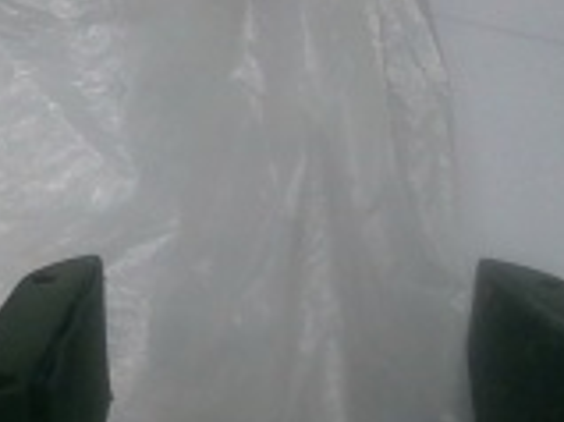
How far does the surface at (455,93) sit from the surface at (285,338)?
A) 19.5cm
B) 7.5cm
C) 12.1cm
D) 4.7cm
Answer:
B) 7.5cm
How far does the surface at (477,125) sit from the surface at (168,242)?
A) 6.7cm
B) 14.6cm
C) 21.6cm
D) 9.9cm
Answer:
A) 6.7cm
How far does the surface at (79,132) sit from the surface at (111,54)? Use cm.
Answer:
1.9cm
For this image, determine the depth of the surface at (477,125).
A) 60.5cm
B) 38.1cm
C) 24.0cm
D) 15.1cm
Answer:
D) 15.1cm
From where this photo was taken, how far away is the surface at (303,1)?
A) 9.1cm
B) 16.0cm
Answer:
B) 16.0cm
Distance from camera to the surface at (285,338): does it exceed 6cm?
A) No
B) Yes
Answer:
B) Yes
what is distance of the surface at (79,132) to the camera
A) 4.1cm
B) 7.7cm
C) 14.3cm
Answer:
C) 14.3cm
